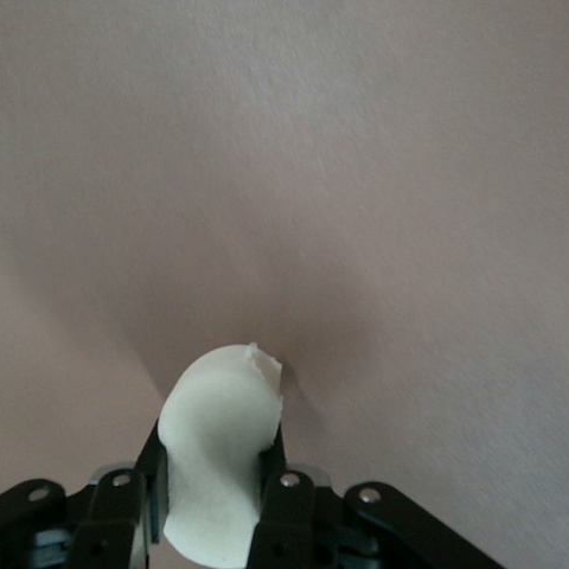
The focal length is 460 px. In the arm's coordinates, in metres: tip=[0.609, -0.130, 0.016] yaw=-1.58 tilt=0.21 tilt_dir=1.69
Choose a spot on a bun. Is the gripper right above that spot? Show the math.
Bun: at (219, 456)
Where the gripper would land: (216, 463)
Error right in the image ≈ 0.009 m
Error up in the image ≈ 0.018 m
Image right, in the arm's axes = (cos(yaw), sin(yaw)) = (cos(-1.58), sin(-1.58)) = (-0.009, -1.000)
Image up, in the arm's axes = (-sin(yaw), cos(yaw)) = (1.000, -0.009)
Move = error right × image right + error up × image up = 0.009 × (-0.009, -1.000) + 0.018 × (1.000, -0.009) = (0.018, -0.009) m
New position = tip + move = (0.609, -0.130) + (0.018, -0.009) = (0.627, -0.139) m
Length of the move = √(0.018² + (-0.009)²) = 0.02012 m
Lined up (within 0.02 m)? 0.02012 ≥ 0.02, so no
